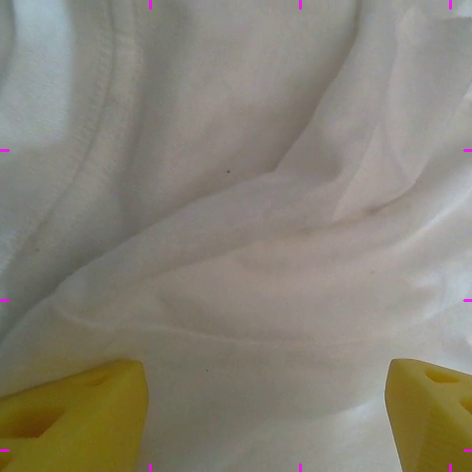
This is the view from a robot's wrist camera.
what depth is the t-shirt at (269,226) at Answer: 0.117 meters
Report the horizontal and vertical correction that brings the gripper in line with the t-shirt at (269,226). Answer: 0.001 meters to the right, then 0.023 meters up
